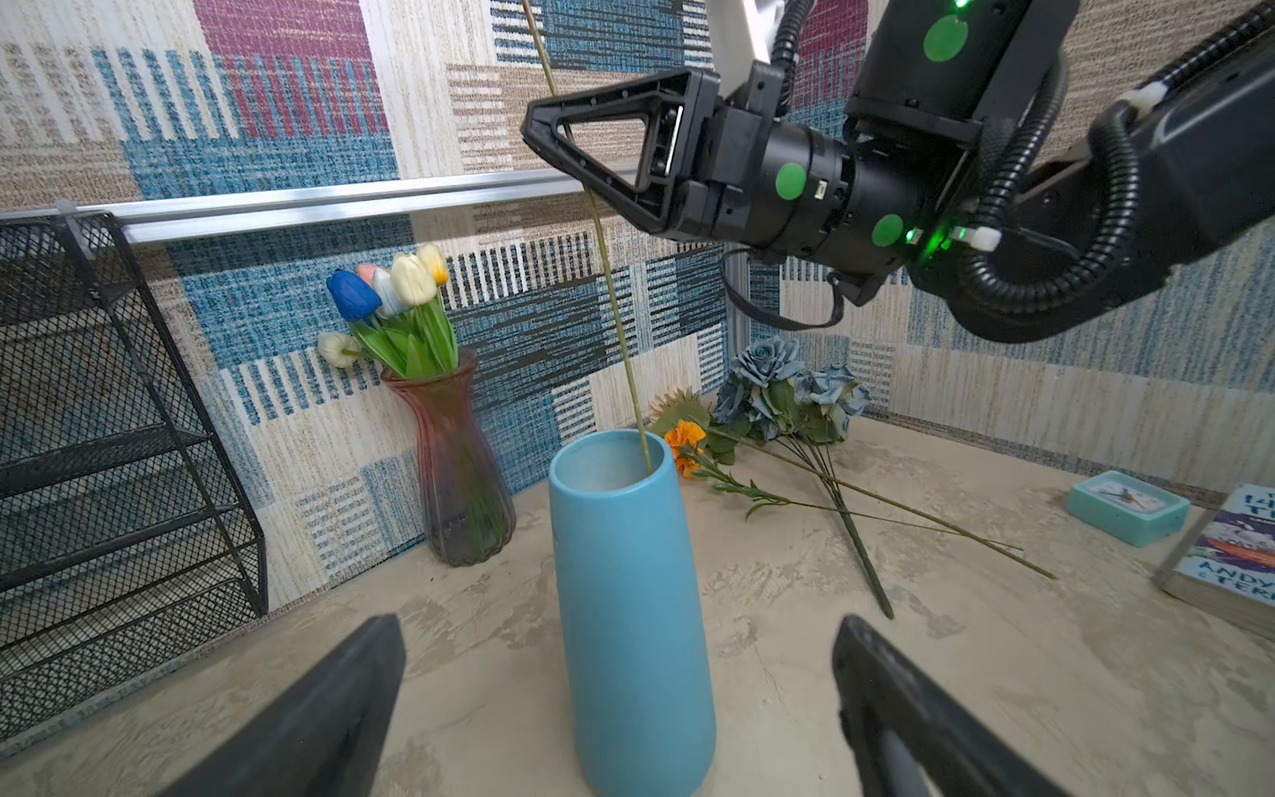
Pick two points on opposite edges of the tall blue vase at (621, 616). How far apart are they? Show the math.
Real size ≈ 8.0 cm
Edges: (563, 623), (701, 607)
Apparent size = √((701 - 563)² + (623 - 607)²) = 139 px
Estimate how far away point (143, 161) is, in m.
0.380
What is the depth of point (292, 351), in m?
0.480
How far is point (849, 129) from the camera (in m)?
0.230
